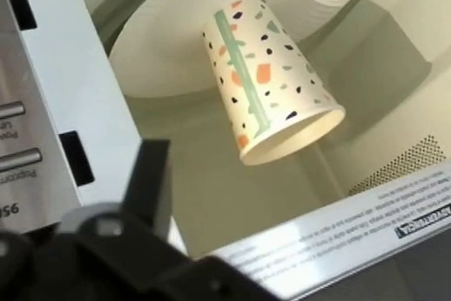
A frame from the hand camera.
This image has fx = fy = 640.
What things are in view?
I see a speckled paper cup, a round pale plate, a microwave with buttons and a warning label, and part of a black gripper.
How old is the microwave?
I can't tell its age from a photo.
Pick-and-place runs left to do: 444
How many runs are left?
444 runs
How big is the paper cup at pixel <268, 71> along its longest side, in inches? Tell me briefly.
Estimated 4.9 inches.
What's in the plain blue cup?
The cup isn't plain blue; it's cream with colourful specks.
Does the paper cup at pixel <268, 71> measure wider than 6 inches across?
no
